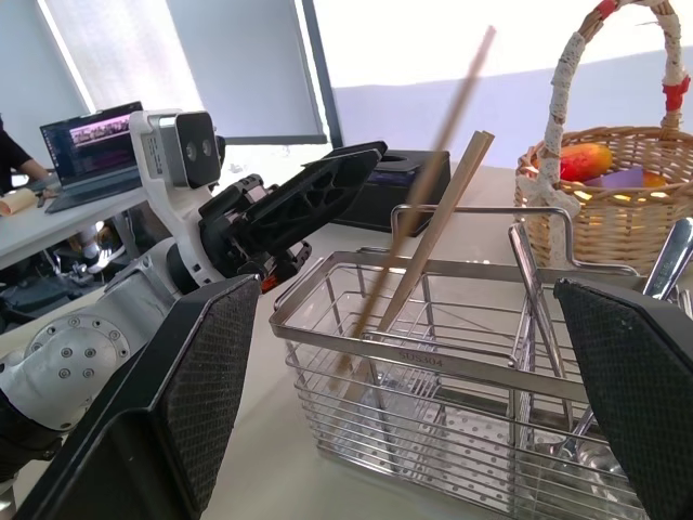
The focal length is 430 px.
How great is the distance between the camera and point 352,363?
234mm

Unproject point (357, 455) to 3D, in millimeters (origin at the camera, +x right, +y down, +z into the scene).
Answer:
(12, 143, 312)

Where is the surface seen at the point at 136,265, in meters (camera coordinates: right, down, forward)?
(-0.120, 0.003, 0.251)

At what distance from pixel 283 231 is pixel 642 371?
0.622 feet

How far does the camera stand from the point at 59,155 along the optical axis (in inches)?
52.59

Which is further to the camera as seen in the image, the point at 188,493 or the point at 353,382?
the point at 353,382

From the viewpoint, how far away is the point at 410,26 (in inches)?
34.76

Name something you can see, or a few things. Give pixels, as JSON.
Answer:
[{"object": "laptop", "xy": [93, 153]}]

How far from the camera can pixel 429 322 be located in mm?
309

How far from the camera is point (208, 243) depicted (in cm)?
23.4

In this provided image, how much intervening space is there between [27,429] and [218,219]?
0.155 metres

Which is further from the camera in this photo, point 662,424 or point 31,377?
point 31,377

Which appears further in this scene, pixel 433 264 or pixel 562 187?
pixel 562 187

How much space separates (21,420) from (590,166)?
0.581m

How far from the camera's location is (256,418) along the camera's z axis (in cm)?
37.5

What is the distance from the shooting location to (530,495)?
9.33 inches

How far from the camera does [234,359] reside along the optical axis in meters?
0.085

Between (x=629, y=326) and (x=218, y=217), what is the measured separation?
0.664 feet
